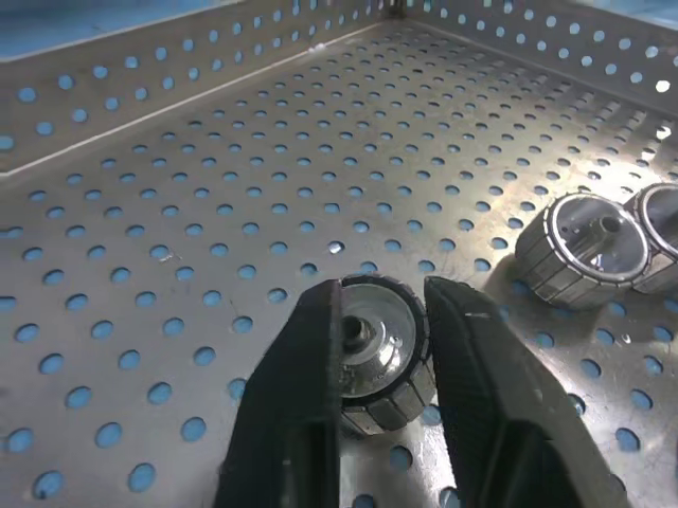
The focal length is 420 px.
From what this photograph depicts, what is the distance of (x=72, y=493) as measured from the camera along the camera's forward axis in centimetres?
9.5

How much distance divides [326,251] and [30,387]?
9.7cm

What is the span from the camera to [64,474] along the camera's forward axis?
98 mm

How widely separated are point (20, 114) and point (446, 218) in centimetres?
17.6

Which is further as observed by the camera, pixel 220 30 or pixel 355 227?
pixel 220 30

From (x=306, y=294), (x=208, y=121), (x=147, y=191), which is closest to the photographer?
(x=306, y=294)

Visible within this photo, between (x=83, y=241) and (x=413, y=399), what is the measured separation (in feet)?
0.408

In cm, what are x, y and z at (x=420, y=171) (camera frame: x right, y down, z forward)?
(3.7, -3.8, 18.6)

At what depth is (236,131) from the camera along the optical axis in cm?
19.5

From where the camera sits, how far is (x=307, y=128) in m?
0.201

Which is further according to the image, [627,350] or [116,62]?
[116,62]

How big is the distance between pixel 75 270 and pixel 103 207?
0.031 meters

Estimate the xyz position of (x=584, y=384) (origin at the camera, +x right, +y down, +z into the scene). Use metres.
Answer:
(0.074, 0.038, 0.122)

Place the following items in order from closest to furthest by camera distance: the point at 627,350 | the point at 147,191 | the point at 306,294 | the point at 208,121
the point at 306,294, the point at 627,350, the point at 147,191, the point at 208,121

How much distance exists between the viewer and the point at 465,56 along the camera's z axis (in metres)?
0.270

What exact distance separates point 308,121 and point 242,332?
0.398ft

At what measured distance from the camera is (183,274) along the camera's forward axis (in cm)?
13.9

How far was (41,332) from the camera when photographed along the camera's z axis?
0.398ft

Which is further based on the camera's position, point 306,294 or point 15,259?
point 15,259

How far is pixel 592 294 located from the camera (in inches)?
5.16

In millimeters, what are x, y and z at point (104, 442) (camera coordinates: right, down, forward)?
(-59, 47, 103)

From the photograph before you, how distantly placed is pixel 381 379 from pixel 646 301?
0.365ft

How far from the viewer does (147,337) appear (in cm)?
12.3
